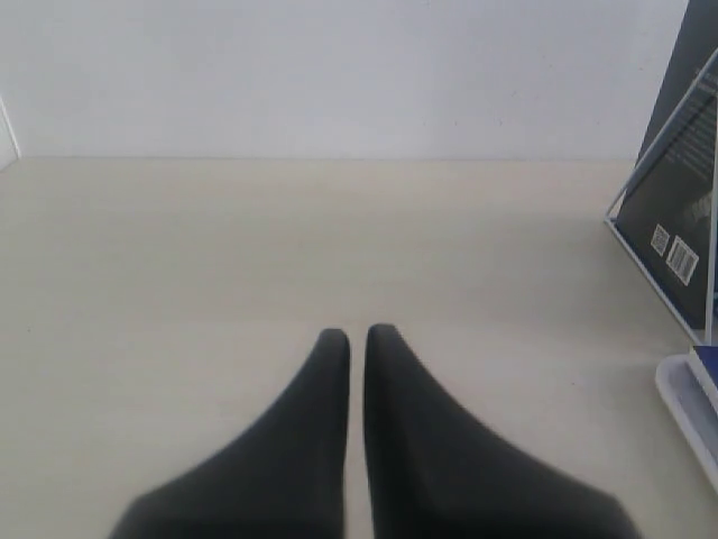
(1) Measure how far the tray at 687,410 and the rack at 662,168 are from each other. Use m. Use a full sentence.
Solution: Between the tray at 687,410 and the rack at 662,168, the distance is 0.207 m.
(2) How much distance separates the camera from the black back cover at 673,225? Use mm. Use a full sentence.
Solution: The black back cover at 673,225 lies at roughly 438 mm from the camera.
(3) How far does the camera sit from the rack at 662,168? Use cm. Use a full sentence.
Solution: The camera sees the rack at 662,168 at a depth of 45.8 cm.
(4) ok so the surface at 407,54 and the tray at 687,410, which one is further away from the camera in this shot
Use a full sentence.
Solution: Measured from the camera, the farther of the surface at 407,54 and the tray at 687,410 is the surface at 407,54.
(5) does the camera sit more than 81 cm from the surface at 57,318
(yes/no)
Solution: no
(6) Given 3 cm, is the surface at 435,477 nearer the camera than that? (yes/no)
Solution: no
